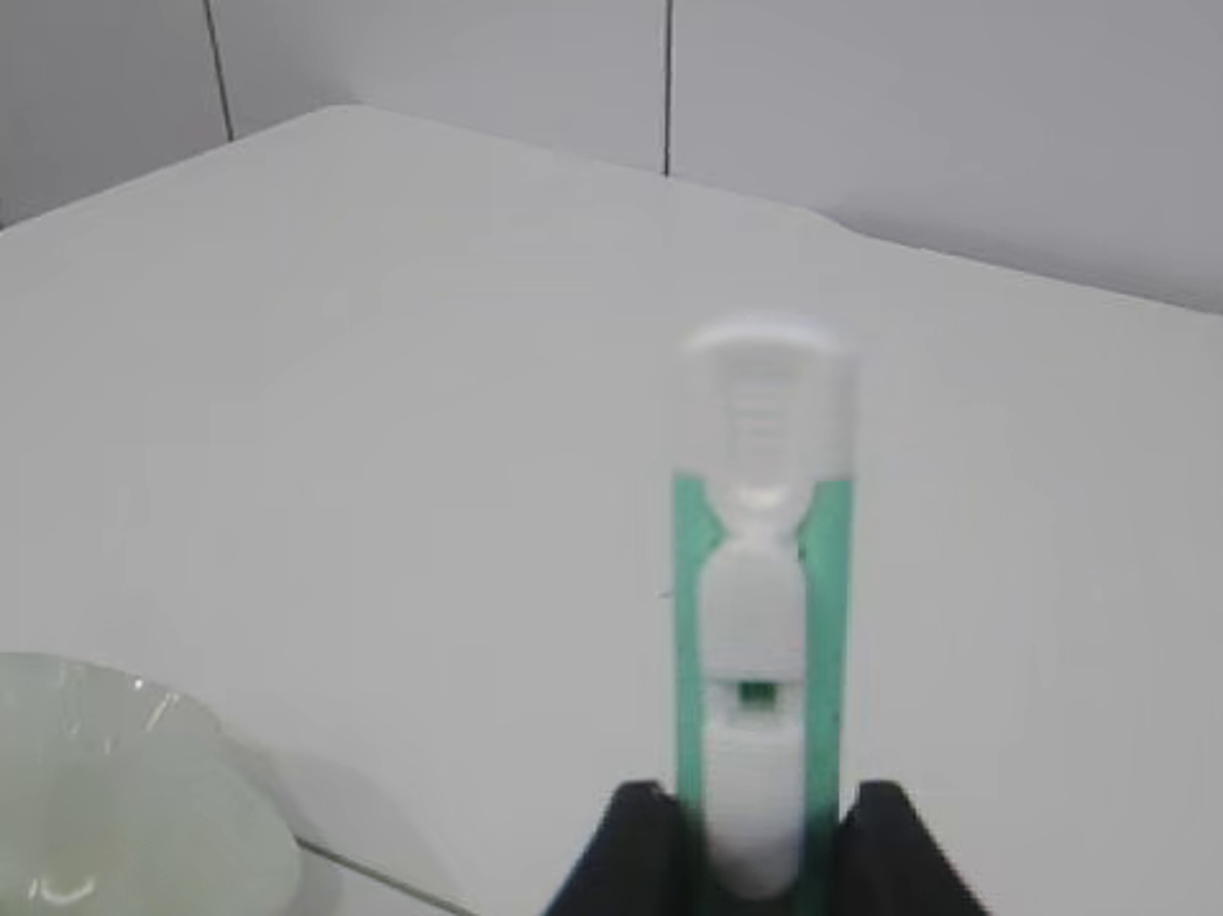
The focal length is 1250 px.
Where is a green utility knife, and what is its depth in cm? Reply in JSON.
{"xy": [766, 418], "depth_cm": 9.8}
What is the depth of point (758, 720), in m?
0.10
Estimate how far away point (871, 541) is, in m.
0.56
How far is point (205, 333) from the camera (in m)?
0.69
